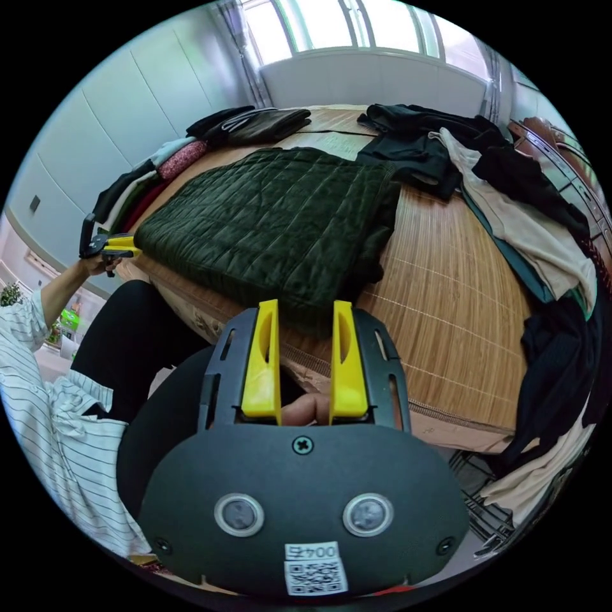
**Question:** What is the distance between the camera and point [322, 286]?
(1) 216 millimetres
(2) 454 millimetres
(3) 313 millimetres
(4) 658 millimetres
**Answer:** 1

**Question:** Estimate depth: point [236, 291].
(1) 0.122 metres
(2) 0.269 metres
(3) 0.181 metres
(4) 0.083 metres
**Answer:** 2

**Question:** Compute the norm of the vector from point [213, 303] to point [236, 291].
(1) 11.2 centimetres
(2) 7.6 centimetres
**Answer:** 2

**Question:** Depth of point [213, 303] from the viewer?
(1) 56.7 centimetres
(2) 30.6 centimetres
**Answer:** 2

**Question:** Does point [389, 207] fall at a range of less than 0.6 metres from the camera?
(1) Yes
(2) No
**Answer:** 1

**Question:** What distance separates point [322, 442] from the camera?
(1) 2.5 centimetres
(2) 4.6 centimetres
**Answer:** 2

